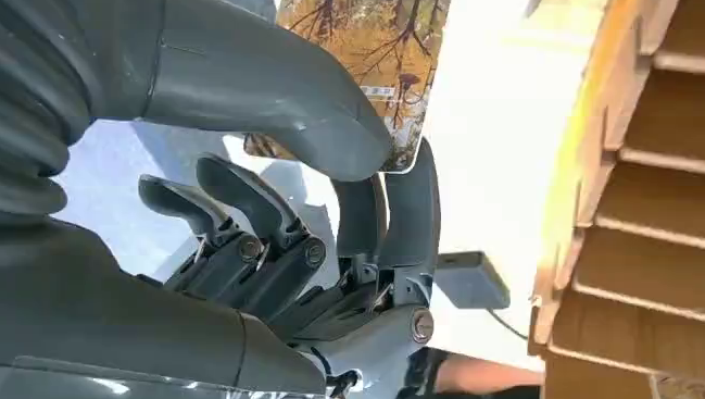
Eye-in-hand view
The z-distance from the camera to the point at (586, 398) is 18.9 cm.
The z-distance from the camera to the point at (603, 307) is 18.7 cm.
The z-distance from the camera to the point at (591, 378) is 19.3 cm.
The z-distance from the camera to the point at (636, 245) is 17.0 cm.
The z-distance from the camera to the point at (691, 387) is 16.6 cm.
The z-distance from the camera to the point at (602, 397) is 18.8 cm.
